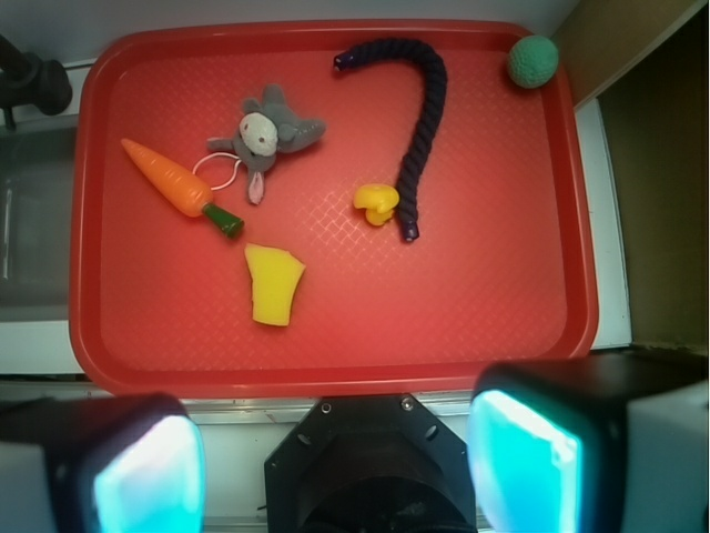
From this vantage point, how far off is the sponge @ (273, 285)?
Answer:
~291mm.
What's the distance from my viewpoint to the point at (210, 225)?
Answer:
~307mm.
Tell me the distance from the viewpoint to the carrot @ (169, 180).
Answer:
~295mm.
